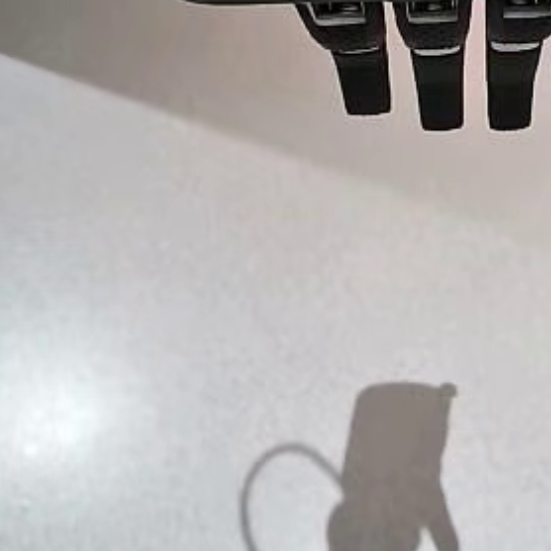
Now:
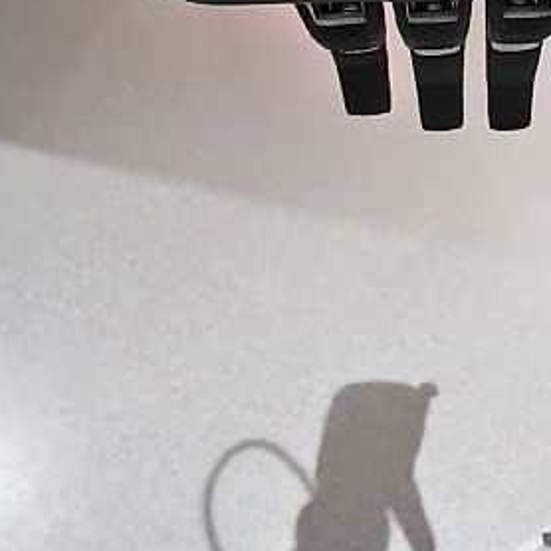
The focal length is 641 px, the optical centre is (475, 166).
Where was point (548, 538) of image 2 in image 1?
out of view
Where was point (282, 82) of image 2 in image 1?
hidden
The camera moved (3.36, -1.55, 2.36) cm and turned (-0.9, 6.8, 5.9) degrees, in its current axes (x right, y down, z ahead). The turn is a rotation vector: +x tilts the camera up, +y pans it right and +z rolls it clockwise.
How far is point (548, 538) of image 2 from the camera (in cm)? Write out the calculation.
Match in image 1: out of view, so can't triangulate
Estimated depth ≈ 62.5 cm
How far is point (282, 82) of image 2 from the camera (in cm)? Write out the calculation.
Match in image 1: hidden, so can't triangulate
Estimated depth ≈ 92.4 cm
